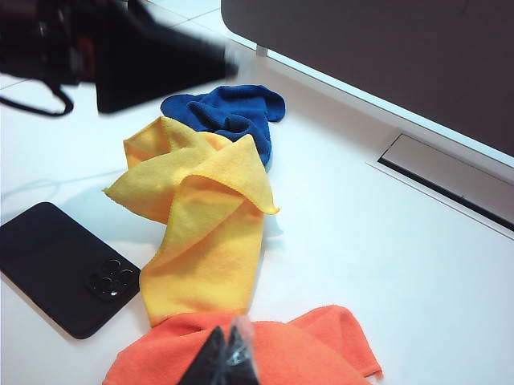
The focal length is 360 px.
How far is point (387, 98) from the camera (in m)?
0.606
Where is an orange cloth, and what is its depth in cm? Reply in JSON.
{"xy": [322, 348], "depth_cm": 29.5}
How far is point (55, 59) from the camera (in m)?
0.212
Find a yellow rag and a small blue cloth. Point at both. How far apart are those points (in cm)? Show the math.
Yellow rag: pixel (201, 184), depth ≈ 34.2 cm
Small blue cloth: pixel (242, 116), depth ≈ 49.4 cm
Difference across the image ≈ 9.9 cm
Depth difference = 49.4 - 34.2 = 15.2 cm
Straight-line distance = √(difference across the image² + depth difference²) = √(9.9² + 15.2²) = 18.1 cm
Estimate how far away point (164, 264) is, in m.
0.339
